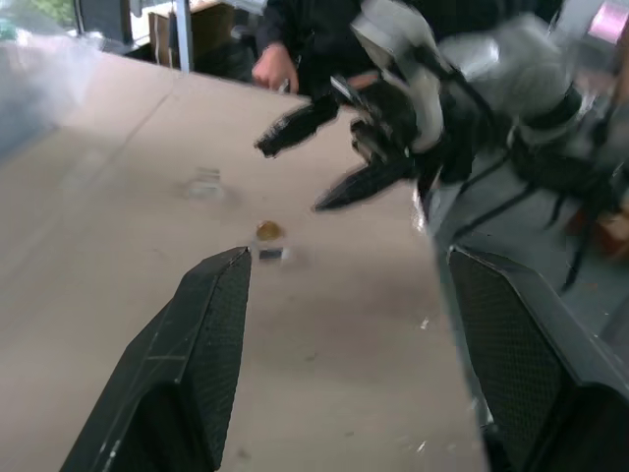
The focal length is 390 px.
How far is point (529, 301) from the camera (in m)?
0.068
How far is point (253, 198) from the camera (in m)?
0.450
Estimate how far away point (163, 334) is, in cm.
6.4
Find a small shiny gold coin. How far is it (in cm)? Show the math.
Location: (267, 231)
Endpoints: (257, 230), (282, 230)
Apparent size = 282 - 257 = 25 px
True size ≈ 2.8 cm
Distance from the camera = focal length × true size / apparent size = 390 × 2.8 / 25 = 43.7 cm
